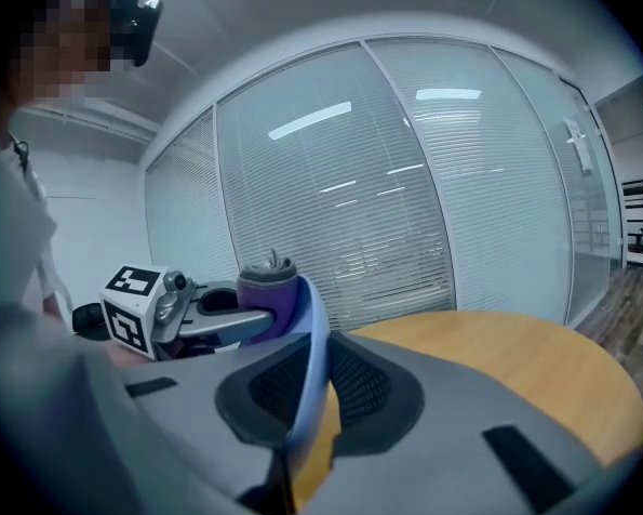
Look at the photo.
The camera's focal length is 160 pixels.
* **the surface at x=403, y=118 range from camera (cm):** 60
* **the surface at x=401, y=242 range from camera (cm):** 70
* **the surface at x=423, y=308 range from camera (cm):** 71
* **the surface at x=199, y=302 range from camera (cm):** 17
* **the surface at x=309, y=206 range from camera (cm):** 78
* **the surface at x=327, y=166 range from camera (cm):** 73
